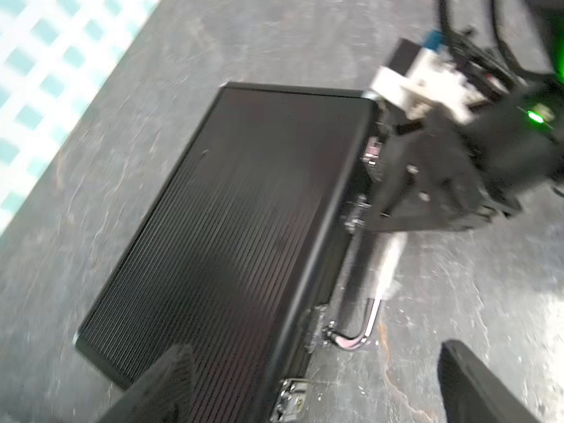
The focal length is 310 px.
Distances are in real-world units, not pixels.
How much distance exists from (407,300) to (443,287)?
3.3cm

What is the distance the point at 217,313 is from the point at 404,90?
22.6 centimetres

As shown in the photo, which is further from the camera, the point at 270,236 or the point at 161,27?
the point at 161,27

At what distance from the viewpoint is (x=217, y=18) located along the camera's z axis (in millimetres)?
539

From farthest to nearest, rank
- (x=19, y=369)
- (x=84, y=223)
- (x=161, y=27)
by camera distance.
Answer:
(x=161, y=27)
(x=84, y=223)
(x=19, y=369)

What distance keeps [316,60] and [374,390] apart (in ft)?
1.23

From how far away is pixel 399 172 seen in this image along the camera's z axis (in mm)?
224

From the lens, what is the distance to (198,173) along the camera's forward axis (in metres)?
0.33

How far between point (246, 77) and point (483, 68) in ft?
1.09

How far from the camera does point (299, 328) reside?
24.0cm

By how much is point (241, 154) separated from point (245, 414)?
0.20 meters

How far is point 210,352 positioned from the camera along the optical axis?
0.26 m

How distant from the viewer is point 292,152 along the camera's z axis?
0.29m

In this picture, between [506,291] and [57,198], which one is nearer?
[506,291]

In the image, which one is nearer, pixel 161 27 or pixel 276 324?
pixel 276 324

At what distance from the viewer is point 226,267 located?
0.917 feet

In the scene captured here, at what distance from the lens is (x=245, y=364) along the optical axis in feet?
0.79

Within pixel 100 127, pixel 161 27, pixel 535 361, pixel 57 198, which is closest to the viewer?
pixel 535 361

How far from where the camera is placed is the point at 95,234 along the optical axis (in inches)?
17.46

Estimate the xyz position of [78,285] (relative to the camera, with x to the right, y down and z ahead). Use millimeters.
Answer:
(-245, 81, 422)

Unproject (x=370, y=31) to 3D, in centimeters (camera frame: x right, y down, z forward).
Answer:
(12.4, -23.5, 40.9)

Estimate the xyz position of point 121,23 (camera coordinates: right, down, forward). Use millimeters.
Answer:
(-310, -345, 623)

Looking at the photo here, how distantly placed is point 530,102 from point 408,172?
81mm
